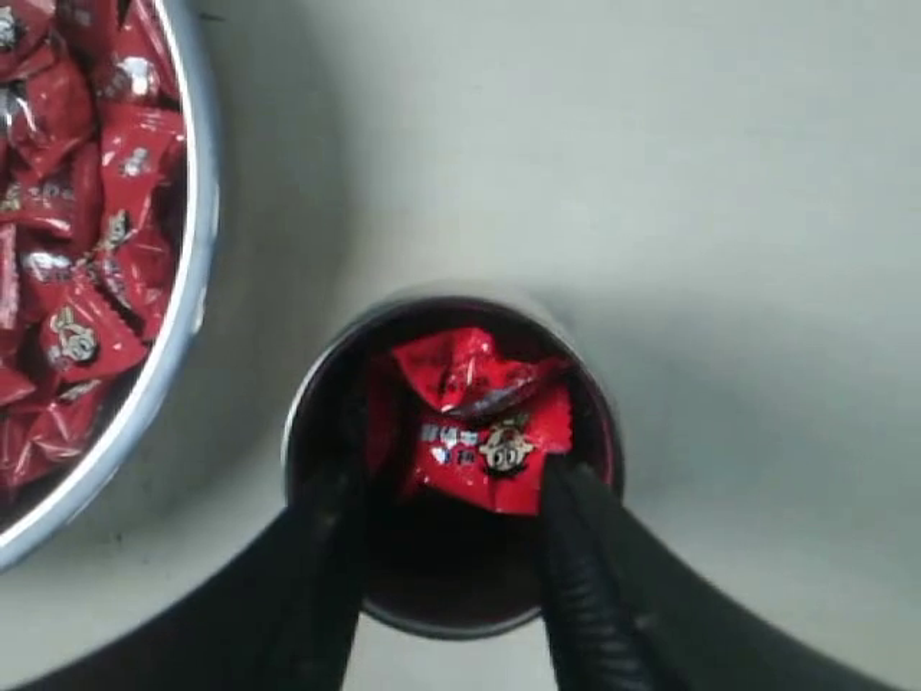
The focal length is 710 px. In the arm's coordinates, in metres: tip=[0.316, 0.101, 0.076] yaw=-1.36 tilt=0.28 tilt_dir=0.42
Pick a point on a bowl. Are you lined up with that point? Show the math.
Bowl: pixel (49, 503)
Going straight down, the gripper lands at: (461, 451)
Gap right in the picture ≈ -0.103 m
Gap up in the picture ≈ -0.021 m
Picture right, in the arm's axes = (cos(yaw), sin(yaw)) = (cos(-1.36), sin(-1.36)) = (0.209, -0.978)
Picture up, in the arm's axes = (-sin(yaw), cos(yaw)) = (0.978, 0.209)
Move = gap right × picture right + gap up × picture up = -0.103 × (0.209, -0.978) + (-0.021) × (0.978, 0.209) = (-0.042, 0.096) m
Target = tip + move = (0.316, 0.101) + (-0.042, 0.096) = (0.274, 0.197) m
Distance to move = √((-0.042)² + 0.096²) = 0.105 m
Lined up (within 0.02 m)? 0.105 ≥ 0.02, so no
